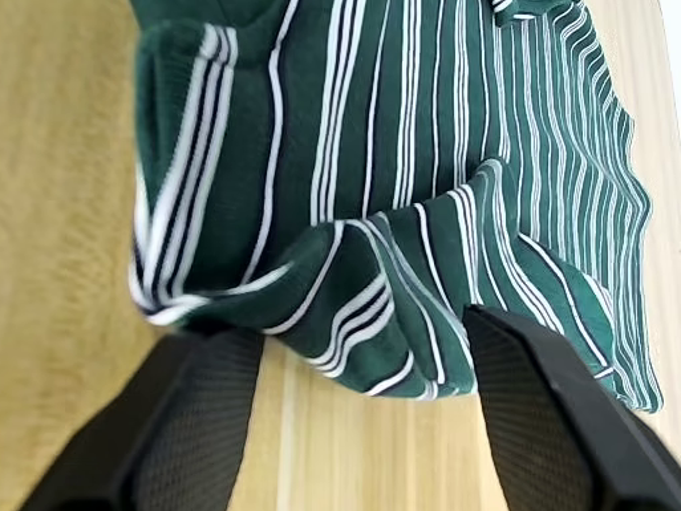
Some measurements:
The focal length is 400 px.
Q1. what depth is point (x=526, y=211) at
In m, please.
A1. 0.230 metres

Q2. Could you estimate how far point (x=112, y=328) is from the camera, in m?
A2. 0.091 metres

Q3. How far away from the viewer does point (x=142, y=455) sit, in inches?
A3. 2.1 inches

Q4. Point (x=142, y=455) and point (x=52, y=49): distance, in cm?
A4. 9.3 centimetres

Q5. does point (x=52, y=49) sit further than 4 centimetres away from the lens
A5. Yes

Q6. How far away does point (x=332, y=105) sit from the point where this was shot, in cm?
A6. 13.6 centimetres

